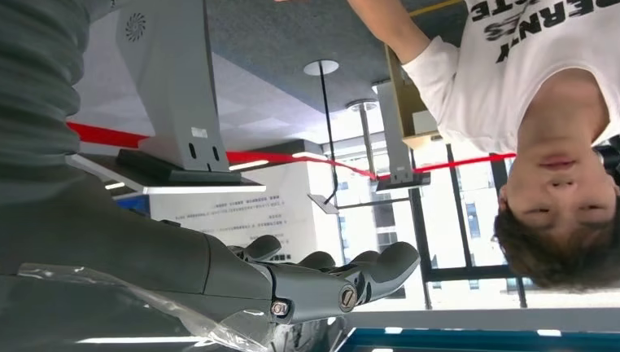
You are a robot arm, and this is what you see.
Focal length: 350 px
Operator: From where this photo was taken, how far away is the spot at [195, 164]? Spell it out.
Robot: one hundred centimetres
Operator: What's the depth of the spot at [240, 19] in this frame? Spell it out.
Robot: two hundred seven centimetres
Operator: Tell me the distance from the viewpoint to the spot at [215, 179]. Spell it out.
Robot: one hundred five centimetres
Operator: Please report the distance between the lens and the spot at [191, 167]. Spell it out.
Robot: ninety-nine centimetres
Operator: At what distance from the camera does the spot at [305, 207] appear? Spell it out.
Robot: four hundred ninety-seven centimetres
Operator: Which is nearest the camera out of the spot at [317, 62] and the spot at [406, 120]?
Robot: the spot at [406, 120]
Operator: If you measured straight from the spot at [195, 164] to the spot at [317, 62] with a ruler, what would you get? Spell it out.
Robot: two hundred two centimetres
